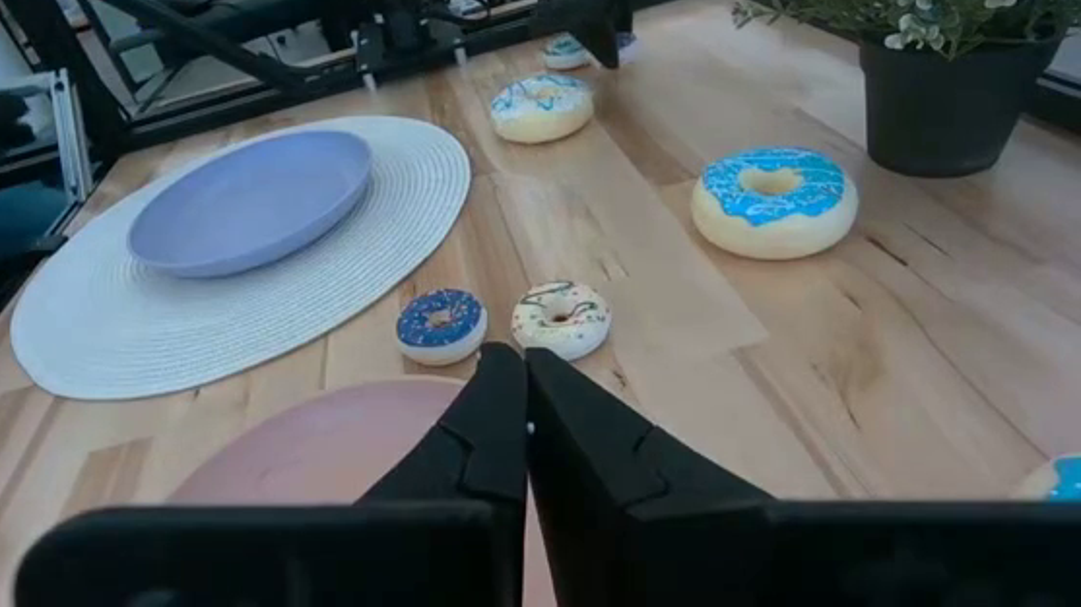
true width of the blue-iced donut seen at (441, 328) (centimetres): 4.7
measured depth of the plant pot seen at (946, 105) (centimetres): 32.4
